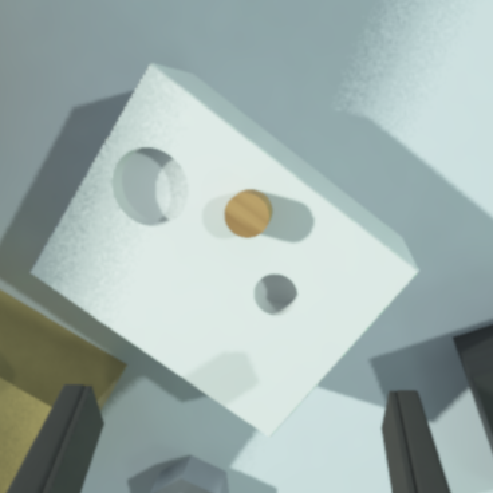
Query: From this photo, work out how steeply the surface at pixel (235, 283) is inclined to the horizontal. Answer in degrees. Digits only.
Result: 0
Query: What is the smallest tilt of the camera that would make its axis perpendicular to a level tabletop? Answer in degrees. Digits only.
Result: 17
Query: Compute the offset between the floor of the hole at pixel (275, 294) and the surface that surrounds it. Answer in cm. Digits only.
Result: 1
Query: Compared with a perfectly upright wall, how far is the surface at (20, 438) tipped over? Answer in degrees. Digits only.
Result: 90
